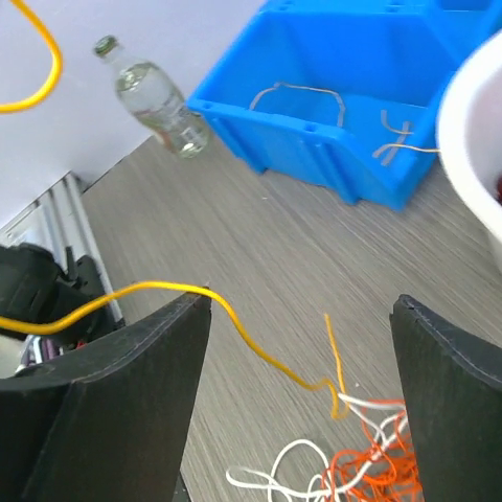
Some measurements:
relative to the blue bin at (387,56), is the small bottle left or right in the picture?
(1) left
(2) right
(1)
if the fingers only open to 3 cm, is the small bottle narrow enough for them?
(1) Yes
(2) No
(2)
